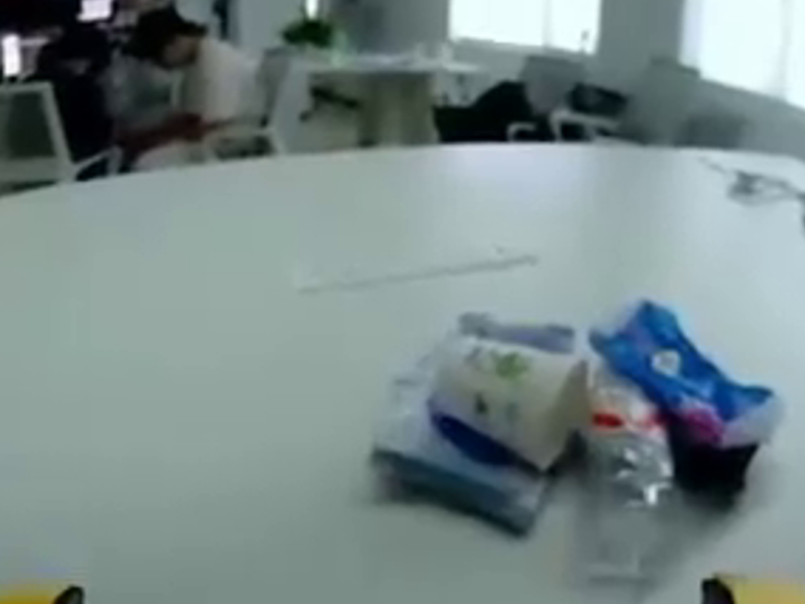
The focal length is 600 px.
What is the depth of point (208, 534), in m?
0.324
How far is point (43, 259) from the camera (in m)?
0.675
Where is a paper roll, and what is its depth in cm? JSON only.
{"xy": [520, 395], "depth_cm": 34.9}
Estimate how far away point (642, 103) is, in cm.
218.6
